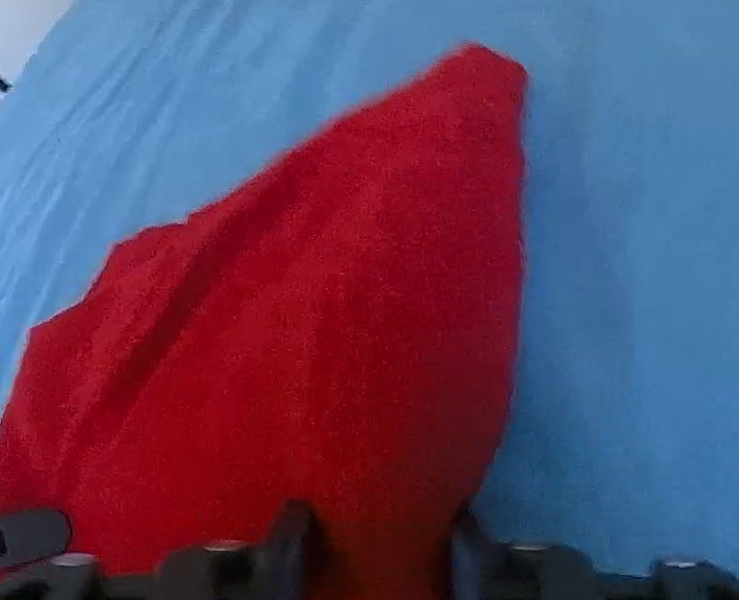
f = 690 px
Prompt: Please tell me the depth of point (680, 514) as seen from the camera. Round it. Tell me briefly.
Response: The depth of point (680, 514) is 13cm.

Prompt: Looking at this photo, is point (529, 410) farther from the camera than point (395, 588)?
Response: Yes.

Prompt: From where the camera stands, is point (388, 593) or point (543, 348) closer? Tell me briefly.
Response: Of point (388, 593) and point (543, 348), the one in front from the camera's view is point (388, 593).

